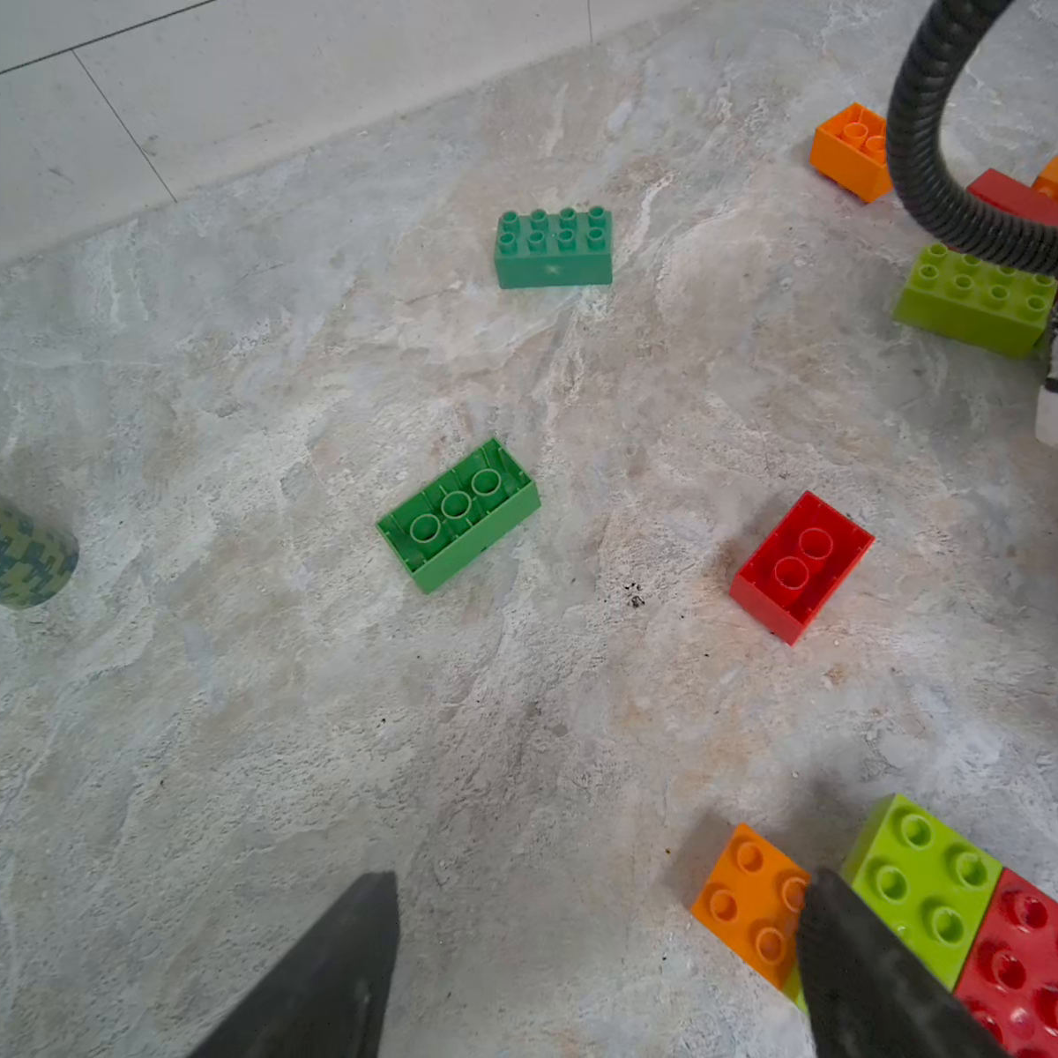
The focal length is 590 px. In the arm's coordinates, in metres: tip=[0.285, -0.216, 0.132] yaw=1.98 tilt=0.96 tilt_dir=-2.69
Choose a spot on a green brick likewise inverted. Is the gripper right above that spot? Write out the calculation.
Green brick likewise inverted: pixel (457, 514)
Going straight down, the gripper lands at: (624, 890)
Gap right in the picture ≈ -0.069 m
Gap up in the picture ≈ 0.136 m
Picture right, in the arm's axes = (cos(yaw), sin(yaw)) = (cos(1.98), sin(1.98)) = (-0.398, 0.917)
Picture up, in the arm's axes = (-sin(yaw), cos(yaw)) = (-0.917, -0.398)
Move = gap right * picture right + gap up * picture up = -0.069 * (-0.398, 0.917) + 0.136 * (-0.917, -0.398) = (-0.097, -0.117) m
New position = tip + move = (0.285, -0.216) + (-0.097, -0.117) = (0.188, -0.333) m
Distance to move = sqrt((-0.097)^2 + (-0.117)^2) = 0.152 m
Lined up (within 0.02 m)? 0.152 >= 0.02, so no
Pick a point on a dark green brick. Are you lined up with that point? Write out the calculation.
Dark green brick: pixel (555, 248)
Going straight down, the gripper lands at: (624, 890)
Gap right in the picture ≈ -0.028 m
Gap up in the picture ≈ 0.282 m
Picture right, in the arm's axes = (cos(yaw), sin(yaw)) = (cos(1.98), sin(1.98)) = (-0.398, 0.917)
Picture up, in the arm's axes = (-sin(yaw), cos(yaw)) = (-0.917, -0.398)
Move = gap right * picture right + gap up * picture up = -0.028 * (-0.398, 0.917) + 0.282 * (-0.917, -0.398) = (-0.247, -0.138) m
New position = tip + move = (0.285, -0.216) + (-0.247, -0.138) = (0.038, -0.354) m
Distance to move = sqrt((-0.247)^2 + (-0.138)^2) = 0.283 m
Lined up (within 0.02 m)? 0.283 >= 0.02, so no
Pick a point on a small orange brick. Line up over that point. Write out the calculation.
Small orange brick: pixel (751, 902)
Going straight down, the gripper lands at: (624, 890)
Gap right in the picture ≈ 0.040 m
Gap up in the picture ≈ -0.003 m
Picture right, in the arm's axes = (cos(yaw), sin(yaw)) = (cos(1.98), sin(1.98)) = (-0.398, 0.917)
Picture up, in the arm's axes = (-sin(yaw), cos(yaw)) = (-0.917, -0.398)
Move = gap right * picture right + gap up * picture up = 0.040 * (-0.398, 0.917) + (-0.003) * (-0.917, -0.398) = (-0.013, 0.038) m
New position = tip + move = (0.285, -0.216) + (-0.013, 0.038) = (0.272, -0.178) m
Distance to move = sqrt((-0.013)^2 + 0.038^2) = 0.040 m
Lined up to begin with (within 0.02 m)? 0.040 >= 0.02, so no
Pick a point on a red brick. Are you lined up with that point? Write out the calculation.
Red brick: pixel (1045, 970)
Going straight down, the gripper lands at: (624, 890)
Gap right in the picture ≈ 0.112 m
Gap up in the picture ≈ -0.018 m
Picture right, in the arm's axes = (cos(yaw), sin(yaw)) = (cos(1.98), sin(1.98)) = (-0.398, 0.917)
Picture up, in the arm's axes = (-sin(yaw), cos(yaw)) = (-0.917, -0.398)
Move = gap right * picture right + gap up * picture up = 0.112 * (-0.398, 0.917) + (-0.018) * (-0.917, -0.398) = (-0.028, 0.110) m
New position = tip + move = (0.285, -0.216) + (-0.028, 0.110) = (0.257, -0.106) m
Distance to move = sqrt((-0.028)^2 + 0.110^2) = 0.114 m
Lined up (within 0.02 m)? 0.114 >= 0.02, so no
